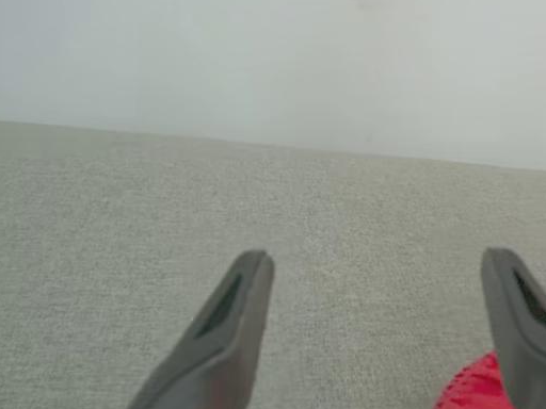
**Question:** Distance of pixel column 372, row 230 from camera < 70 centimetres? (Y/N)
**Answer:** Y

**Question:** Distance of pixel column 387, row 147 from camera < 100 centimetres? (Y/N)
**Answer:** Y

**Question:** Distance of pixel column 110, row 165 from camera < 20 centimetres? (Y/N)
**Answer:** N

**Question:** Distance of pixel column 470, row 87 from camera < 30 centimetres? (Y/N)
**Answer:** N

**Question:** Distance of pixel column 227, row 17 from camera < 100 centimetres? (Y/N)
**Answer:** Y

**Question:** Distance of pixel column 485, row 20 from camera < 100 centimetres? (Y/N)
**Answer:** Y

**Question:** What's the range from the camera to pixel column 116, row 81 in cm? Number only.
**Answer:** 59.3

